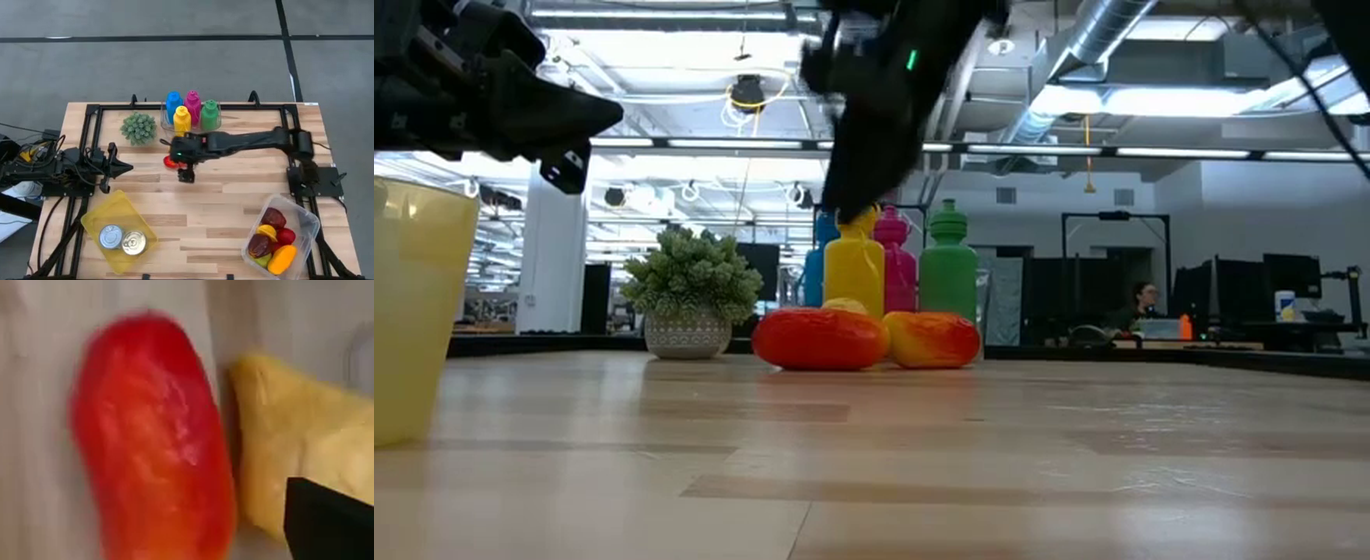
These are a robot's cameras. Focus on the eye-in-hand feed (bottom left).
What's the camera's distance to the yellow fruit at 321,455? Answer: 19.9 centimetres
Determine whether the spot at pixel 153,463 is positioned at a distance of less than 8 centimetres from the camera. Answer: No
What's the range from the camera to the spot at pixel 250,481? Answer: 21.7 centimetres
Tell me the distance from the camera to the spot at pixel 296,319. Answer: 27.5 centimetres
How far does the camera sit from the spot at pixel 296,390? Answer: 22.5 centimetres
